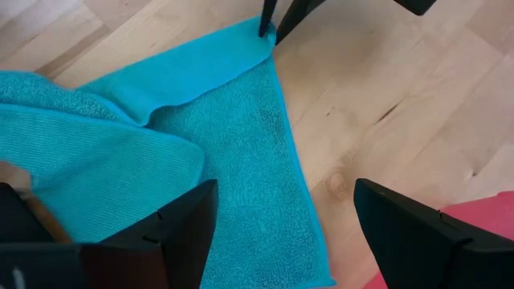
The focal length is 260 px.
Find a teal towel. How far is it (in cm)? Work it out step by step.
Location: (115, 140)
Edge pixels: (45, 204), (294, 151)
Size in the image = sqrt((294 - 45)**2 + (204 - 151)**2) = 255 px
Physical size ~ 20.5 cm
Distance from the camera = focal length * physical size / size in the image = 260 * 20.5 / 255 = 20.9 cm
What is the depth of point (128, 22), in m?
0.245
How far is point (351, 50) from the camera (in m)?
0.249
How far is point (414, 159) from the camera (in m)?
0.228
